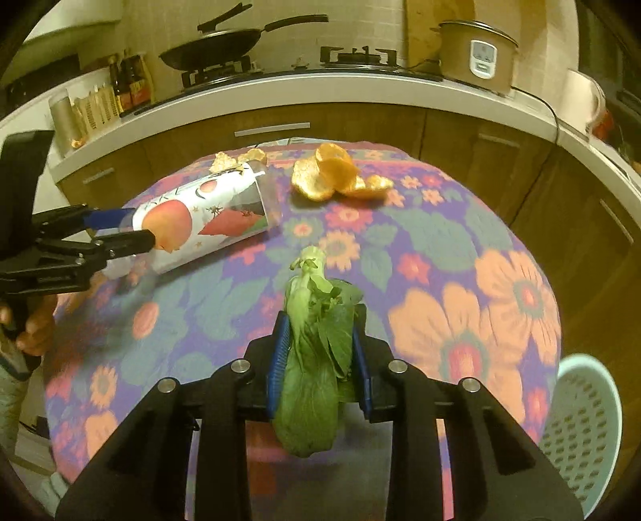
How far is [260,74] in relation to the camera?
405mm

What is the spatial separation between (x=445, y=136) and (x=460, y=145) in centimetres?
4.7

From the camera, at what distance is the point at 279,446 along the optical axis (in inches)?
4.34

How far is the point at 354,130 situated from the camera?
0.421 m

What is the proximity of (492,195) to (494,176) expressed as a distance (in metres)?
0.060

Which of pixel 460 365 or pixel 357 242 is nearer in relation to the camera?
pixel 460 365

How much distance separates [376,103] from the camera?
0.377 meters

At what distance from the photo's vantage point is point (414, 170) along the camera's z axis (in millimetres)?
293

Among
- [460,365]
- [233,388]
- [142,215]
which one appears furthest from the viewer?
[142,215]

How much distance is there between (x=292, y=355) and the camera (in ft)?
0.327

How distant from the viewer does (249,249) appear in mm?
218

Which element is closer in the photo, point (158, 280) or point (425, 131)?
point (158, 280)

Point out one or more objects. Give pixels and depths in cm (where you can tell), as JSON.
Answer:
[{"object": "pale green perforated basket", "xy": [581, 433]}, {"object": "black pan", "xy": [216, 45]}, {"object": "flowered cloth", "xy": [460, 249], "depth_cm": 19.8}, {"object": "bottle", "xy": [208, 224], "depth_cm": 18.2}, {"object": "rice cooker", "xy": [477, 52]}]

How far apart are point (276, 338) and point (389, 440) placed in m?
0.092

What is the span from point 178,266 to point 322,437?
0.659 feet

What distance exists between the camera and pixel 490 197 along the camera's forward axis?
1.729 feet

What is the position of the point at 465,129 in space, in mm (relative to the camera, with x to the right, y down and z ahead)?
(307, -278, 401)

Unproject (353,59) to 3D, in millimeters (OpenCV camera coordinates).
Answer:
(93, -552, 507)
